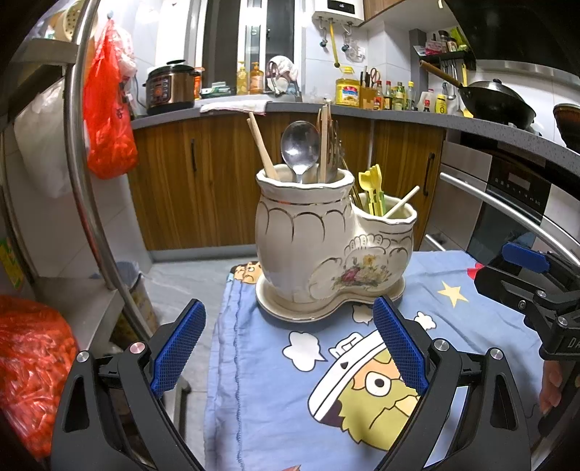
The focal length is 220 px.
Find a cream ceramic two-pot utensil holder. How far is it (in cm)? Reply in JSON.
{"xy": [319, 246], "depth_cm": 17.5}
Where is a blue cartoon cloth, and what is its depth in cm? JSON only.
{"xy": [276, 384], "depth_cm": 16.7}
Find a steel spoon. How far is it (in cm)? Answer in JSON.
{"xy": [300, 145], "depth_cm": 20.2}
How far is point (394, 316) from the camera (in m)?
0.087
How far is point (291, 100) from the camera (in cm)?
118.1
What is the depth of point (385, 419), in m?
0.131
